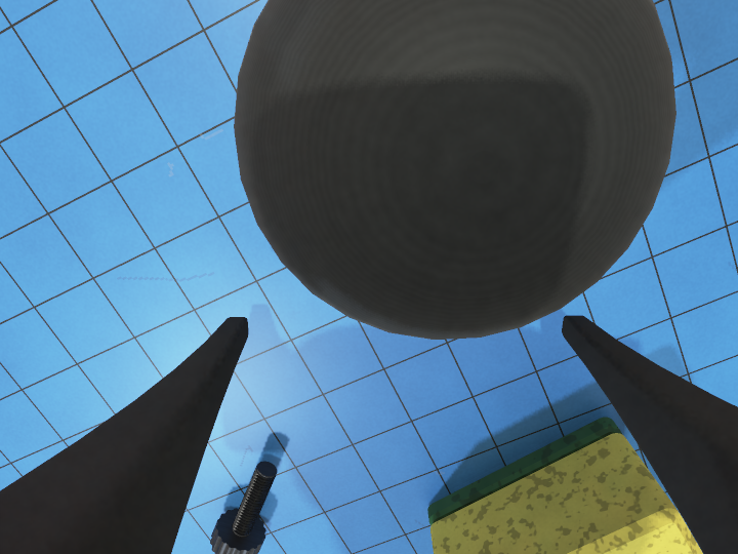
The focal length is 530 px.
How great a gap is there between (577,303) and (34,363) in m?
0.142

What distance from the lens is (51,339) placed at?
138mm

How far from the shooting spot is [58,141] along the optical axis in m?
0.121

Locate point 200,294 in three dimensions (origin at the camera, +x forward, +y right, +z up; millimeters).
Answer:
(134, -42, -4)

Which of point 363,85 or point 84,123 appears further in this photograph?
point 84,123

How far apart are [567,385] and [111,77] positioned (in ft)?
0.438

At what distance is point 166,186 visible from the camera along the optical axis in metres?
0.124

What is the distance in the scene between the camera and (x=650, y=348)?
5.47 inches

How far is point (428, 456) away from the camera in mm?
151

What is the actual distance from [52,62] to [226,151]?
0.132ft

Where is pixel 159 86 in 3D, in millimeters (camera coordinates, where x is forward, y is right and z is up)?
(117, -46, 42)

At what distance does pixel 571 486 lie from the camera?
0.132 meters

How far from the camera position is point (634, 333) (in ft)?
0.451

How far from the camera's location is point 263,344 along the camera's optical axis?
0.455ft

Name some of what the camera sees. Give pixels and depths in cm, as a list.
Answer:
- bolt [243, 523]: 14.6 cm
- ball [453, 152]: 5.6 cm

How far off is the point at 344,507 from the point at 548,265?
11.9 cm

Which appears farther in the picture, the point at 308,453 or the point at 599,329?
the point at 308,453

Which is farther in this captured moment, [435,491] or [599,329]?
[435,491]
